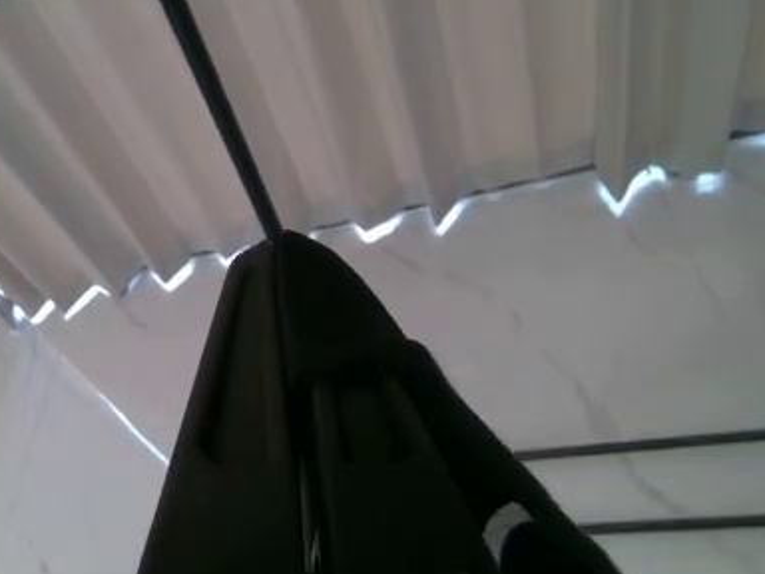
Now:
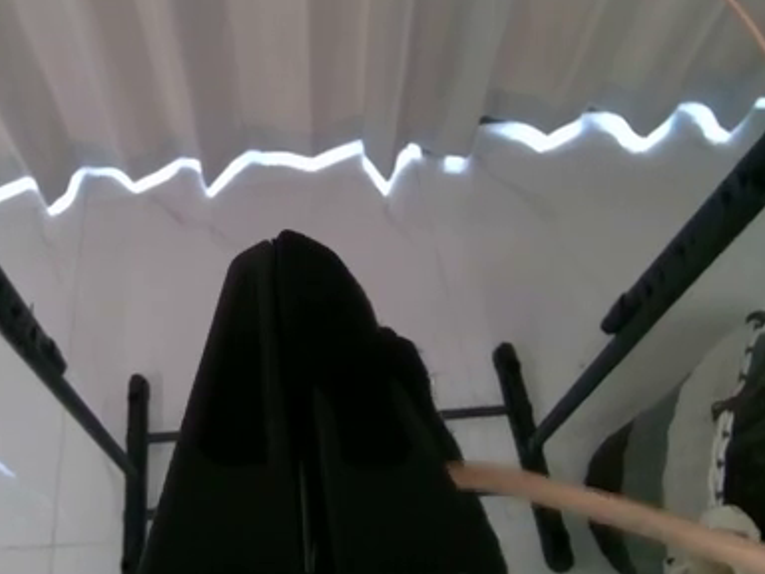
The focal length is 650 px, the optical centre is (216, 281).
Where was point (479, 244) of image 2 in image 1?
[751, 258]
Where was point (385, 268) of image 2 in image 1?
[640, 291]
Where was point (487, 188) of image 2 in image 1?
[751, 202]
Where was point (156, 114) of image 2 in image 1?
[384, 169]
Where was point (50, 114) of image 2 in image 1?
[290, 180]
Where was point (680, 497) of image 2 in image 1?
out of view
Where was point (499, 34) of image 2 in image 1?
[742, 37]
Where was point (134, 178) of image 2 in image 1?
[367, 228]
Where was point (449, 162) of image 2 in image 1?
[702, 181]
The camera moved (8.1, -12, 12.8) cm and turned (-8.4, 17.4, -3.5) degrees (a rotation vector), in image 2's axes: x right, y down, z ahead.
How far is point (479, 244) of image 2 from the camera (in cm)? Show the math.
In image 1: (751, 258)
Lens distortion: too large to triangulate
Depth ≈ 139.6 cm
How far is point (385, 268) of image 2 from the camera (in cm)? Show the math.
In image 1: (640, 291)
Lens distortion: small
Without the rotation = (640, 291) rotated by (8.4, -17.4, 3.5) degrees = (402, 217)
Disparity in y = 217 − 268 = -51 px
Pixels from centre = 217 − 281 = -64 px
Depth = (focal length × move down − pixels from centre × move ahead) / disparity = (650 × (-12) − (-64) × 12.8) / (-51) = (-7800 − (-819.2)) / (-51) = -6980.8 / (-51) = 136.9 cm
